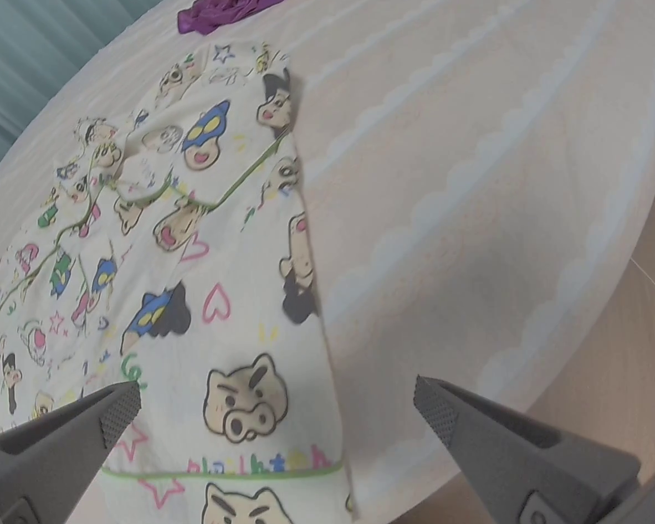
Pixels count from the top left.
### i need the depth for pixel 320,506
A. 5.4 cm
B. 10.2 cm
B.

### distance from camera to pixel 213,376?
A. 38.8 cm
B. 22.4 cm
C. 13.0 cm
C.

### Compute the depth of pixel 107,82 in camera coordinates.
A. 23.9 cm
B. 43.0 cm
B.

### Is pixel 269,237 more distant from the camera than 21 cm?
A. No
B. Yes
A.

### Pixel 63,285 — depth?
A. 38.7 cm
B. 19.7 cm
B.

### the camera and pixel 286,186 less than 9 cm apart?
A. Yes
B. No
B.

